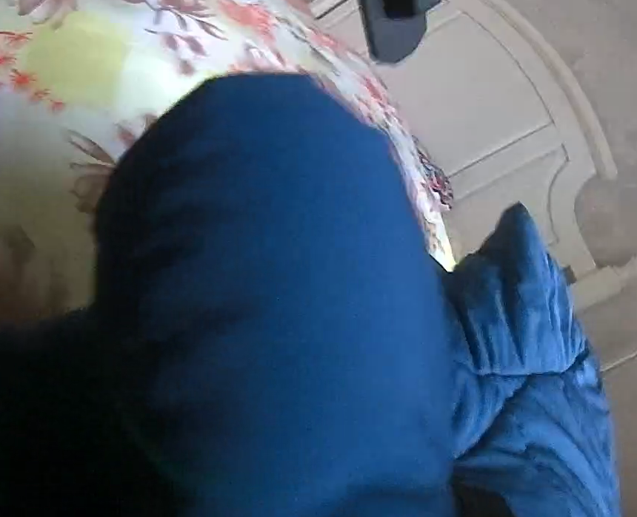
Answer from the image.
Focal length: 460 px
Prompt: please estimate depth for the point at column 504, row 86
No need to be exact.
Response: 1.32 m

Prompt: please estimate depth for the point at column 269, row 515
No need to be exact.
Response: 0.06 m

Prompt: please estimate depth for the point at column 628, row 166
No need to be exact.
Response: 1.11 m

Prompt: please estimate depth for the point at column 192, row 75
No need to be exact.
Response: 0.24 m

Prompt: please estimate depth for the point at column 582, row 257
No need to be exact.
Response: 1.11 m

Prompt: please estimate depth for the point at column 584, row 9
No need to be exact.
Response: 1.25 m

